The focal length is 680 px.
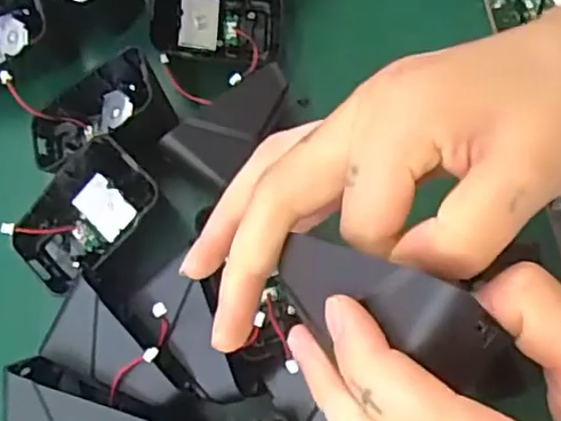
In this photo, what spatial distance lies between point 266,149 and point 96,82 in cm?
14.1

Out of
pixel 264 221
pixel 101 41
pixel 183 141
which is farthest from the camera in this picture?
pixel 101 41

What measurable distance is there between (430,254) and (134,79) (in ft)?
0.651

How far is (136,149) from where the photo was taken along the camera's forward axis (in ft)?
1.116

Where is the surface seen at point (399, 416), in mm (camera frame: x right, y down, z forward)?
(29, 49, 166)

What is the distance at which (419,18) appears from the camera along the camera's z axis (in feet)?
1.352

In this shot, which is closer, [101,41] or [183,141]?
[183,141]

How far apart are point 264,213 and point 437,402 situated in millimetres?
80

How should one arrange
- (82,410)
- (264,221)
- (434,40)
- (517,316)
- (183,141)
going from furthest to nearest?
(434,40)
(183,141)
(82,410)
(264,221)
(517,316)

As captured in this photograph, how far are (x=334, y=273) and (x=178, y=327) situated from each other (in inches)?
4.31

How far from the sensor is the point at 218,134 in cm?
31.0

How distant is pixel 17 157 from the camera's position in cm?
36.1

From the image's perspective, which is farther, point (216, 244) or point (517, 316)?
point (216, 244)

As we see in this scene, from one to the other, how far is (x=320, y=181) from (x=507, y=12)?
530 millimetres

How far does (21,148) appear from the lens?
0.361 meters

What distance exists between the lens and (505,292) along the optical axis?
191mm

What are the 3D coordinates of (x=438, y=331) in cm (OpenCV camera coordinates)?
(4.1, 3.1, 17.9)

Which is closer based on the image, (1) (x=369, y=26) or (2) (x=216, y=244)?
(2) (x=216, y=244)

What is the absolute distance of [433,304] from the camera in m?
0.179

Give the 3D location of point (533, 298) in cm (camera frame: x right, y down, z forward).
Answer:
(7.1, 2.4, 19.0)

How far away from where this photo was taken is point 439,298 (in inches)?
7.01

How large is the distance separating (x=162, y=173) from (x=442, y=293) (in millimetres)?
200

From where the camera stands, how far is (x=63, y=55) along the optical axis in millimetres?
372
